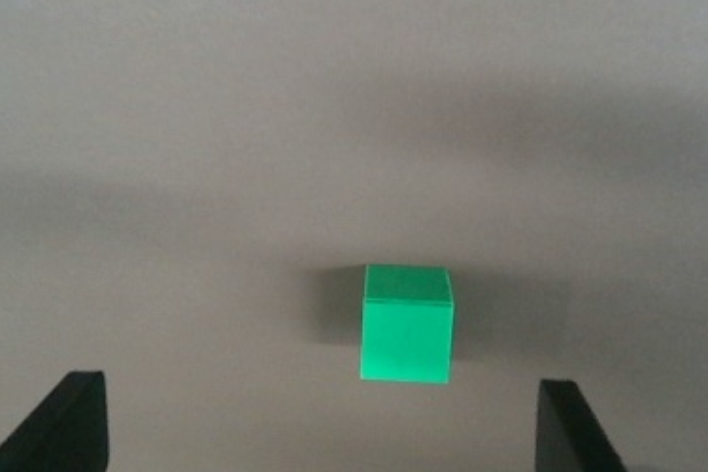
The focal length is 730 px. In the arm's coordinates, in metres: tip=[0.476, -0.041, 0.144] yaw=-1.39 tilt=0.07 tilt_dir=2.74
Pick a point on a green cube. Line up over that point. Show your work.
Green cube: at (406, 325)
Going straight down, the gripper lands at: (356, 248)
Error right in the picture ≈ 0.020 m
Error up in the picture ≈ -0.019 m
Picture right, in the arm's axes = (cos(yaw), sin(yaw)) = (cos(-1.39), sin(-1.39)) = (0.180, -0.984)
Picture up, in the arm's axes = (-sin(yaw), cos(yaw)) = (0.984, 0.180)
Move = error right · picture right + error up · picture up = 0.020 · (0.180, -0.984) + (-0.019) · (0.984, 0.180) = (-0.015, -0.023) m
New position = tip + move = (0.476, -0.041) + (-0.015, -0.023) = (0.461, -0.064) m
Length of the move = √((-0.015)² + (-0.023)²) = 0.027 m
Already lined up (within 0.02 m)? 0.027 ≥ 0.02, so no
